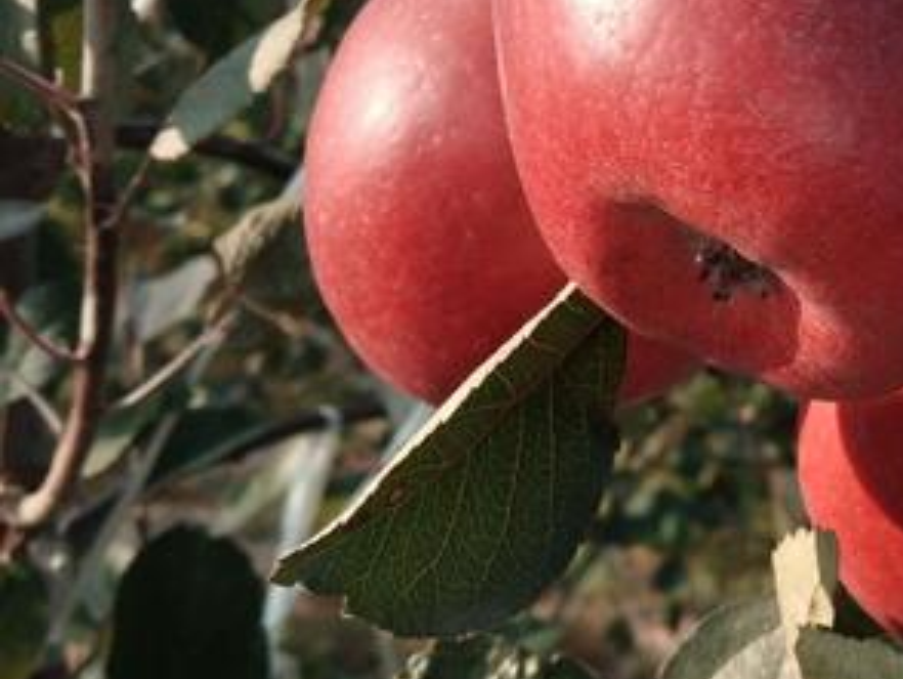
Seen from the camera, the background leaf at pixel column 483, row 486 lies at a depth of 0.350 m.
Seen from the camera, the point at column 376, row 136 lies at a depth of 0.365 m.
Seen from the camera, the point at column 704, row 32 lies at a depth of 0.295 m.
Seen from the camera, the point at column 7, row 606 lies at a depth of 0.474 m.
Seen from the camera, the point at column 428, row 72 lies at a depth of 0.363 m.
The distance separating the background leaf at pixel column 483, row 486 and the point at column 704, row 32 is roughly 0.080 m.
